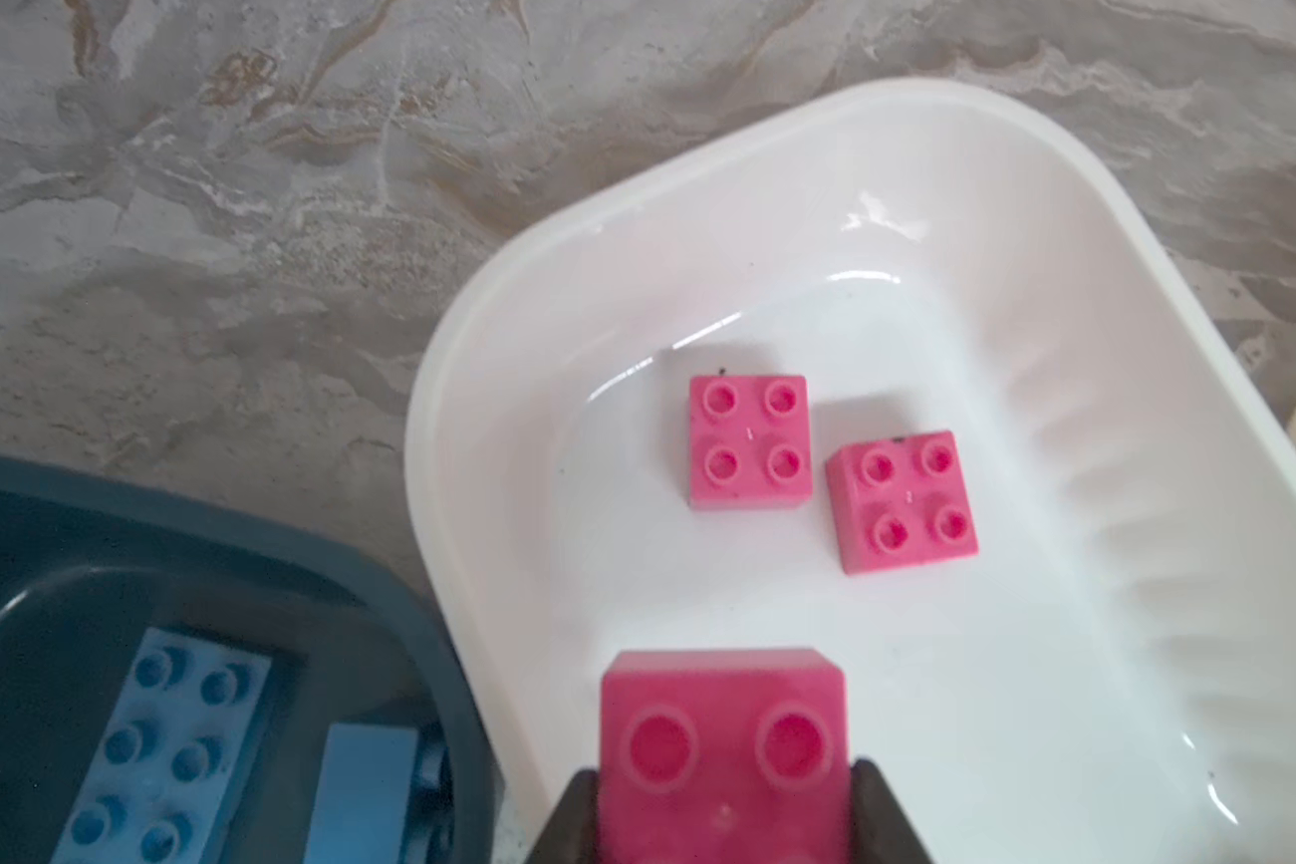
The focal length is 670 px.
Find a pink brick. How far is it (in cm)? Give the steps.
Position in the image: (722, 800)
Endpoints: (598, 806), (850, 803)
Size in pixels = sqrt((850 - 598)**2 + (806 - 803)**2) = 252 px
True size ~ 3.1 cm
Distance from the camera = focal length * true size / size in pixels = 670 * 3.1 / 252 = 8.2 cm
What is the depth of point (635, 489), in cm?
18.8
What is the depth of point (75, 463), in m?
0.183
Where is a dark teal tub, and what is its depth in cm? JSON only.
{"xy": [95, 509], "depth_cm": 11.9}
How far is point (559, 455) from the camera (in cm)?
18.4
